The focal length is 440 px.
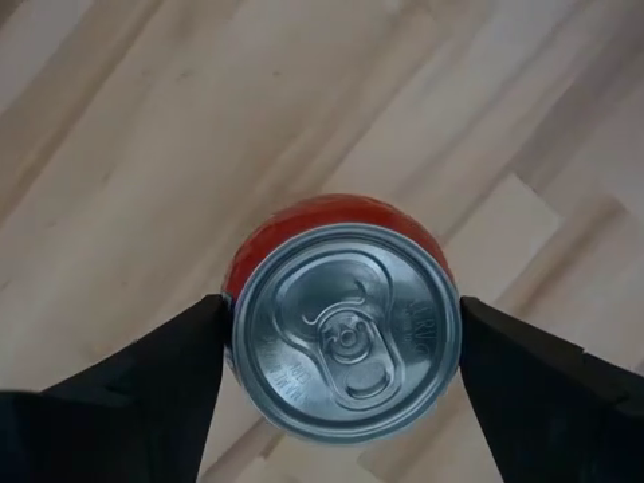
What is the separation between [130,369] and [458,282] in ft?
0.64

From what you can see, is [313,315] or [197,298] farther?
[197,298]

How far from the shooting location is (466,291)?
0.23 metres

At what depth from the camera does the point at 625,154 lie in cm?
23.1

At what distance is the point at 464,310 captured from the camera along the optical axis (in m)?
0.10

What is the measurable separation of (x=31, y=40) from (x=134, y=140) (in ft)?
0.21

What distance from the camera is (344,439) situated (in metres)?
0.10

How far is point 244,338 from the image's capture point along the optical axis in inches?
3.88

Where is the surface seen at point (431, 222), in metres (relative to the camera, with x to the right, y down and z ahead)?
(0.056, -0.010, 0.227)

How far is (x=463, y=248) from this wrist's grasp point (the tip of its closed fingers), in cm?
13.8

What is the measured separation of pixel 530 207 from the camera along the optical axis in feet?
0.76

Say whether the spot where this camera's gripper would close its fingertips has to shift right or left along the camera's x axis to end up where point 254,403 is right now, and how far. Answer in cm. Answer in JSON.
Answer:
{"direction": "left", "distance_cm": 2.3}

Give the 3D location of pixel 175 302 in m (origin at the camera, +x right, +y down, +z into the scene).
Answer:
(-0.075, 0.031, 0.219)

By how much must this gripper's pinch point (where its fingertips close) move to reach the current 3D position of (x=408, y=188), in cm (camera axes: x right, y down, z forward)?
(3.6, -4.7, 11.3)

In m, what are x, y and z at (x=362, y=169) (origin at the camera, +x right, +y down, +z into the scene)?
(0.020, -0.036, 0.219)

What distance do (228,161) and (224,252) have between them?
0.04 m

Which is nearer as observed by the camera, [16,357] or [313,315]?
[313,315]

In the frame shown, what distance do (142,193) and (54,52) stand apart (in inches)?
2.95

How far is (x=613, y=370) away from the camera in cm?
7.1

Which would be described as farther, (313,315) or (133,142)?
(133,142)

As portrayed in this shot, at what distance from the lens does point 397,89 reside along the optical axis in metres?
0.22

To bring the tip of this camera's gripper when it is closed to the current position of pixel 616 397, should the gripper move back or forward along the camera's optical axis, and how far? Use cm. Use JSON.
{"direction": "back", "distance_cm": 4.8}

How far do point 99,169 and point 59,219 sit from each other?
3.2 cm

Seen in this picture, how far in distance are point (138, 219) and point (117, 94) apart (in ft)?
0.20

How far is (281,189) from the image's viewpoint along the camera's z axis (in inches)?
8.53
